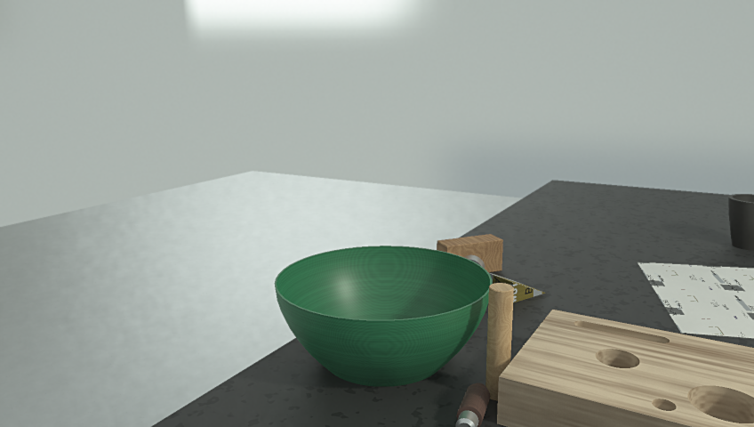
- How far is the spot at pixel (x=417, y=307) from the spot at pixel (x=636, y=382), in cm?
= 21.9
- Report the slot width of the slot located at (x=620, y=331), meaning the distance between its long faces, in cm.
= 1.3
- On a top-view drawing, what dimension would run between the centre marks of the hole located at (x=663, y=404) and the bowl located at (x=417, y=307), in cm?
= 22.3
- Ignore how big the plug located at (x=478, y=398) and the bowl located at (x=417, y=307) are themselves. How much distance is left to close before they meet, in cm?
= 2.8
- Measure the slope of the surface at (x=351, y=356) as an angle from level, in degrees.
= 63
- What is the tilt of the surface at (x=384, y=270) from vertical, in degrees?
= 21
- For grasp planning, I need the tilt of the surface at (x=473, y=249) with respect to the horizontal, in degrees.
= 90
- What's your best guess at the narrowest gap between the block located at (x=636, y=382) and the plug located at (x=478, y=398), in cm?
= 0.8
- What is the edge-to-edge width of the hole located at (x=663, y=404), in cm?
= 1.4
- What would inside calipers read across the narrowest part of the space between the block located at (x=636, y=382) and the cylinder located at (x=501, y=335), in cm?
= 0.4
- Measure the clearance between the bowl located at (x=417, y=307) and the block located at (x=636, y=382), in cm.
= 3.7
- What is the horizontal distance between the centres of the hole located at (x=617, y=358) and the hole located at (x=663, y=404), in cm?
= 6.2
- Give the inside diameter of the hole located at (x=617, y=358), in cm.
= 3.0
